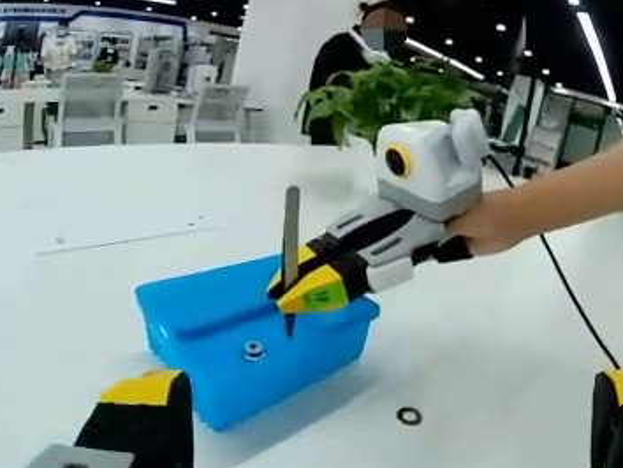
Estimate depth: the point at (331, 90).
Answer:
roughly 81.7cm
What's the depth of the point at (620, 115) in this frame?
Answer:
roughly 377.1cm
nearer the camera? the point at (555, 402) or the white pillar at (298, 34)
Answer:
the point at (555, 402)
How much more depth does the point at (521, 321) have than the point at (273, 349)?
Answer:
roughly 8.3cm
Can you estimate how far the point at (273, 349) is from the point at (555, 402)?
Answer:
roughly 25.4cm
How far does the point at (359, 229) lie from the point of view of this shot?
Answer:
roughly 29.2cm
